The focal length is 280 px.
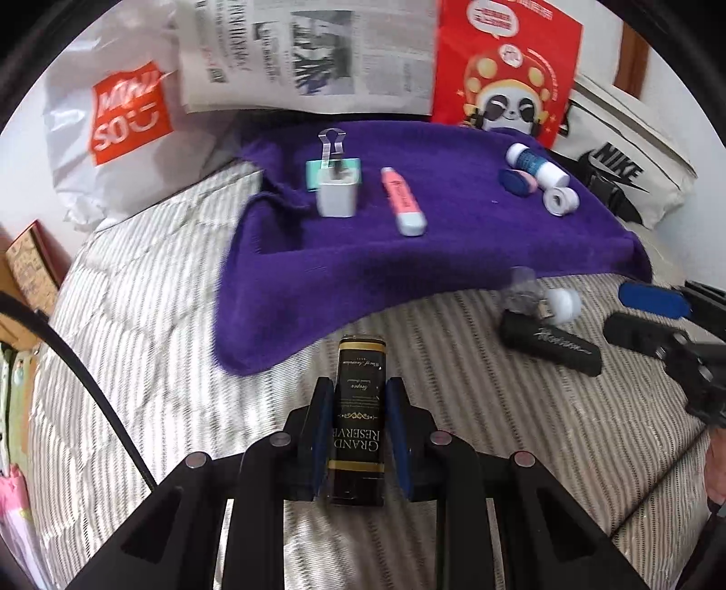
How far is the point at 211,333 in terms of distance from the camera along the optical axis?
143 millimetres

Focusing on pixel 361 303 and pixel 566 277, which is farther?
pixel 566 277

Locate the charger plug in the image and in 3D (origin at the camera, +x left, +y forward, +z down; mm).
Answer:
(337,195), at (14, 178, -82)

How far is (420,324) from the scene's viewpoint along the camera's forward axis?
0.15m

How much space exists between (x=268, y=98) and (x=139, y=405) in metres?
0.24

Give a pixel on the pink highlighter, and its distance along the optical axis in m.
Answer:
(403, 203), 0.186 m

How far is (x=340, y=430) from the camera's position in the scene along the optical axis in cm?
10.6

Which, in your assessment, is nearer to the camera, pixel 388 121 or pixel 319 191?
pixel 319 191

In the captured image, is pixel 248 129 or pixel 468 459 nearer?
pixel 468 459

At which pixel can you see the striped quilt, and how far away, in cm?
(136, 345), 13.7 cm

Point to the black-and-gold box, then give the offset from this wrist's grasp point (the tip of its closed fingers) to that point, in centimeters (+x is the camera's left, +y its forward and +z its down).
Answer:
(360, 411), offset (-0.1, -2.0, 0.5)

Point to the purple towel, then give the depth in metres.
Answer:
(454, 254), 0.135 metres

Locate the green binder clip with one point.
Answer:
(313, 175)

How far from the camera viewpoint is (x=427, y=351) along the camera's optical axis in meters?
0.14

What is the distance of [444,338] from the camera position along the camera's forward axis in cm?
14.4

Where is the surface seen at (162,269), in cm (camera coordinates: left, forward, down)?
(14.9, 17.1, -3.4)

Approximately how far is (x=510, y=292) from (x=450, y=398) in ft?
0.23

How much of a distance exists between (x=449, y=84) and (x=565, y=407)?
335mm

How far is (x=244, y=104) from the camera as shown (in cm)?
15.4

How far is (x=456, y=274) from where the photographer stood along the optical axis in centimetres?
14.6

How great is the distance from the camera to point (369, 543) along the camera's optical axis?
89mm

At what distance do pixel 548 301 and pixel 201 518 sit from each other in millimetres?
193

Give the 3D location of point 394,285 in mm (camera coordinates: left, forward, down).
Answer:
(-19, 143, -15)
